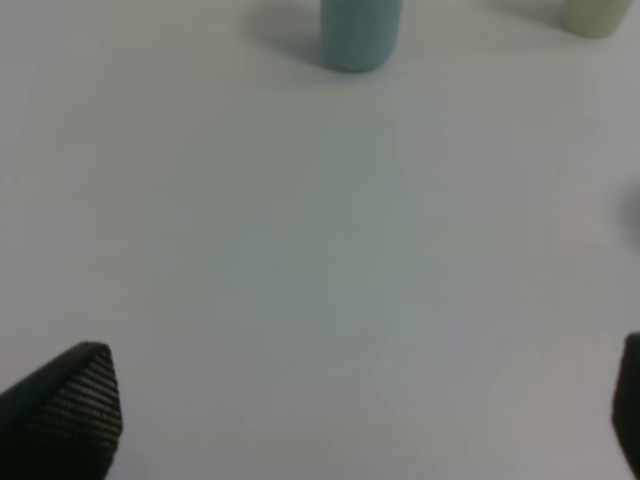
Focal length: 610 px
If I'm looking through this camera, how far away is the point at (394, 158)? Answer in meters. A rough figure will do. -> Approximately 0.42 meters.
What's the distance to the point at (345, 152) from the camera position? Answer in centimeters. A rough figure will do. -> About 43 centimeters from the camera.
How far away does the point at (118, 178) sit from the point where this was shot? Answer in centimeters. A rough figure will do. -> That's 42 centimeters.
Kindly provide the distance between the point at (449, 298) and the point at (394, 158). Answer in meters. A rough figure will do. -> My estimate is 0.12 meters.
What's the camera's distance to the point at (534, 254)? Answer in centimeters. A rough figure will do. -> About 37 centimeters from the camera.
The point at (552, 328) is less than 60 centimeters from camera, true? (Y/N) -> Y
